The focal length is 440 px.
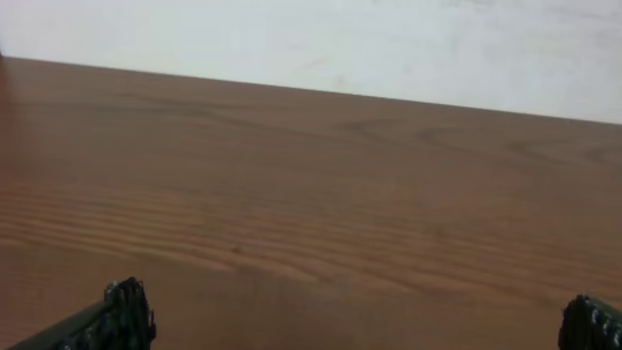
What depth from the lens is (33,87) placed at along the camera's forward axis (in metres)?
0.587

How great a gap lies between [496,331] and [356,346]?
9.7cm

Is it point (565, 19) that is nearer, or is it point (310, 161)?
point (310, 161)

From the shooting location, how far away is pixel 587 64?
53.8 centimetres

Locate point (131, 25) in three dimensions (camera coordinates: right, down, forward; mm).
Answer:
(-240, -203, 614)

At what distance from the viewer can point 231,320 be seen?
0.295 m

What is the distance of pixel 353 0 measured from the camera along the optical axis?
547 millimetres

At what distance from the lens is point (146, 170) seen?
437 millimetres

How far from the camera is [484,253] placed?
1.147 ft

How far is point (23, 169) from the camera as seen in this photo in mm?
433

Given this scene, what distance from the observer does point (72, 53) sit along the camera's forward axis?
652 millimetres

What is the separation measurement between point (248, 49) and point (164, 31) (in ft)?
0.379

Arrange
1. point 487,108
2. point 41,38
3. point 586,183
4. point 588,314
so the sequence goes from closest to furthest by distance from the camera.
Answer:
1. point 588,314
2. point 586,183
3. point 487,108
4. point 41,38

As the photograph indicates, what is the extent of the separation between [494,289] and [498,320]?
0.095ft

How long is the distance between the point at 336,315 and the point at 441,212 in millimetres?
152

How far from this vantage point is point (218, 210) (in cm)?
39.0

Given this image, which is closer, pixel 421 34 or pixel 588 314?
pixel 588 314

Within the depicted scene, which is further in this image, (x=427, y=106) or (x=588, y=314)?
(x=427, y=106)

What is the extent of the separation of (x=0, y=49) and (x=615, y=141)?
2.811 ft

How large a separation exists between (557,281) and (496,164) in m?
0.171

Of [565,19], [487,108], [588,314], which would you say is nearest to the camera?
[588,314]

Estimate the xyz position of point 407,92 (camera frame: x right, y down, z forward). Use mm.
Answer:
(135, -114, 598)

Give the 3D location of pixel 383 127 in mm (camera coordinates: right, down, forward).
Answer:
(89, -57, 528)
